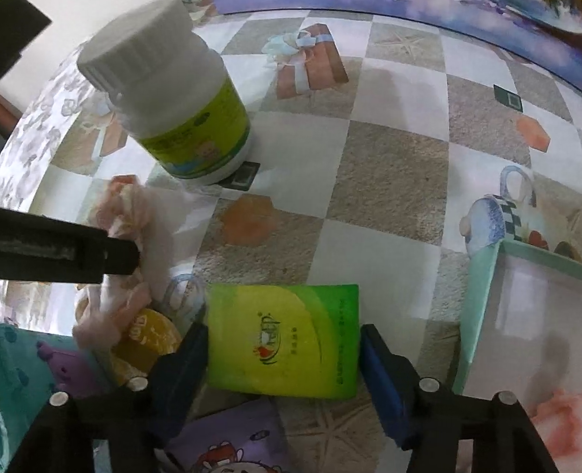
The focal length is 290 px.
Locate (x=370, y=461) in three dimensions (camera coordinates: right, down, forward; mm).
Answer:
(39, 104, 100)

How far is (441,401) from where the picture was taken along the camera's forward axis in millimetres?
64

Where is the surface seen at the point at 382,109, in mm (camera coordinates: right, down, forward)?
(57, -79, 158)

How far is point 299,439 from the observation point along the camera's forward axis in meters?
0.109

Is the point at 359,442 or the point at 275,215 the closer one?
the point at 359,442

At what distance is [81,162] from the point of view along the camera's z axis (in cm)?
19.1

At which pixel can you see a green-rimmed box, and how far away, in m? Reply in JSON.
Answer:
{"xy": [480, 311], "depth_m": 0.087}

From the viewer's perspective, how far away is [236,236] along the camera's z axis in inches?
5.82

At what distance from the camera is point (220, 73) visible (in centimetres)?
11.0

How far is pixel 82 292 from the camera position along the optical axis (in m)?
0.121

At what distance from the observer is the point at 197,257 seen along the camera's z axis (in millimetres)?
148

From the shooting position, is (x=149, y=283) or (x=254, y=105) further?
(x=254, y=105)

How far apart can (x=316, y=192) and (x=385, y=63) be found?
118 millimetres

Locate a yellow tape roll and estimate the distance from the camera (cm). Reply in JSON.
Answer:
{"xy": [145, 339], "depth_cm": 12.0}

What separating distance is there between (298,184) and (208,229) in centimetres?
5.4

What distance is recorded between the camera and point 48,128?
9.63 inches

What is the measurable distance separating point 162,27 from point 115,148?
0.152 meters

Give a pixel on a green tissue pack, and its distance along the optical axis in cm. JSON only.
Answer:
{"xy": [282, 339], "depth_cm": 10.5}

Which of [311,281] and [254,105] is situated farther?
[254,105]

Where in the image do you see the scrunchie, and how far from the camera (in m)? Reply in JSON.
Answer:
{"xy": [126, 212], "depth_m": 0.135}

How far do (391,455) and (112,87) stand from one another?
19.8cm
